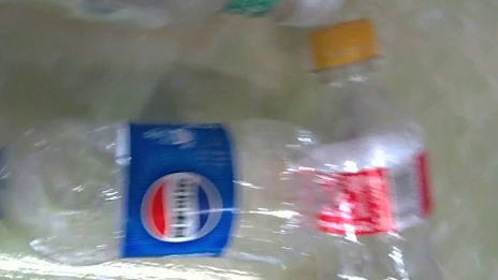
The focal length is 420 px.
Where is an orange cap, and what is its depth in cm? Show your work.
Location: (342, 44)
Opposite edges: (312, 50), (375, 37)
Span in the image = √((375 − 312)² + (50 − 37)²) = 64 px
True span ≈ 2.8 cm
Depth = focal length × true span / span in the image = 420 × 2.8 / 64 = 18.4 cm
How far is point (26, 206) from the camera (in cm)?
15.8
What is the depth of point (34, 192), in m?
0.156
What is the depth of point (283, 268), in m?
0.244
